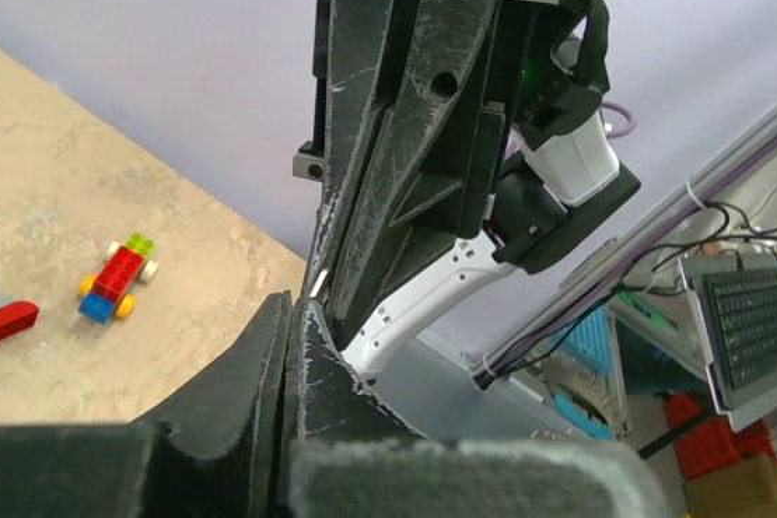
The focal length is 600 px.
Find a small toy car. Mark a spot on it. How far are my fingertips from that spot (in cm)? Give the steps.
Where the fingertips would meet: at (291, 308), depth ≈ 14.8 cm
Small toy car: at (107, 301), depth ≈ 65.1 cm
Ahead = object depth - fingertip depth = 65.1 - 14.8 = 50.3 cm
Right of the fingertips ≈ -22.8 cm
Down from the fingertips ≈ 7.5 cm
Straight-line distance = √(ahead² + right² + down²) = √(50.3² + (-22.8)² + 7.5²) = 55.7 cm
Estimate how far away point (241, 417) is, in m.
0.08
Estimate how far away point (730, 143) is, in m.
0.70
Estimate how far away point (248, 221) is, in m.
0.94
